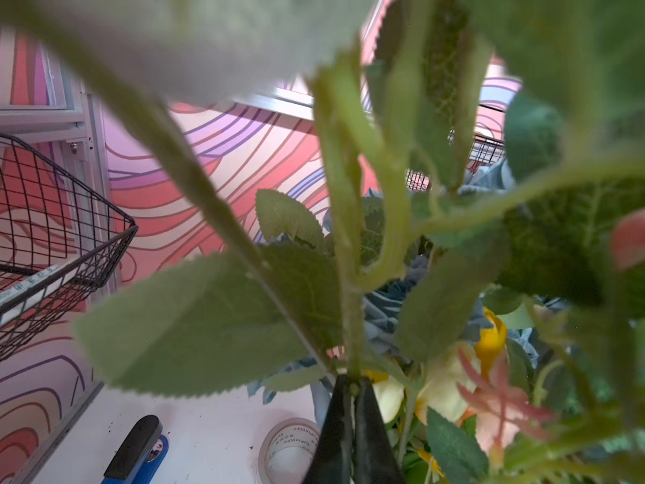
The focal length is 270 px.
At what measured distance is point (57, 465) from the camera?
0.38 m

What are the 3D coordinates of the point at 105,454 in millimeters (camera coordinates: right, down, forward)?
(-286, 265, 395)

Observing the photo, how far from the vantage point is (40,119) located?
0.34 metres

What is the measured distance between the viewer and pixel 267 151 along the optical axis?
0.44m

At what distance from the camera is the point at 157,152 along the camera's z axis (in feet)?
0.18

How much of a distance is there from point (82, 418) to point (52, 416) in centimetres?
6.2

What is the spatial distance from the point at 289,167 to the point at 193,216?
0.590 feet

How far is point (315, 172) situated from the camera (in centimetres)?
45.9

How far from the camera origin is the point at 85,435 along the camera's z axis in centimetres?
41.3

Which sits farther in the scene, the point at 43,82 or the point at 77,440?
the point at 77,440

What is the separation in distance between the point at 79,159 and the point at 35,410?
13.09 inches

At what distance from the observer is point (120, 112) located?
49mm

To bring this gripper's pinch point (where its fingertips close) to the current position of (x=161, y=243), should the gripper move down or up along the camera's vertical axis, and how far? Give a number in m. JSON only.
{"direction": "up", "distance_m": 0.047}

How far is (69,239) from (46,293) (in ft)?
1.03

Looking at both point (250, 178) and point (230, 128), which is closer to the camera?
point (230, 128)

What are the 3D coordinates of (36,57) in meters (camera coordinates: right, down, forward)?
(-0.328, -0.201, 0.347)

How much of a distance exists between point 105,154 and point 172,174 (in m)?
0.49

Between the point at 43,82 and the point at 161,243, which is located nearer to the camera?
the point at 43,82

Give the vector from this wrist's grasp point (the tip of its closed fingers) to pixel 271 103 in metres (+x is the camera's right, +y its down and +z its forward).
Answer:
(-0.079, -0.233, 0.296)

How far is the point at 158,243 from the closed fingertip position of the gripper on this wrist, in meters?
0.49

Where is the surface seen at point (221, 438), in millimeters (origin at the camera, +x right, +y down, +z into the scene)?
(-147, 275, 426)

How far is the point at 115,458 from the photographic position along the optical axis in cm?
34.4

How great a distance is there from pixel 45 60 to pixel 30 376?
381 millimetres

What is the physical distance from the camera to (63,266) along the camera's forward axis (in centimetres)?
19.8
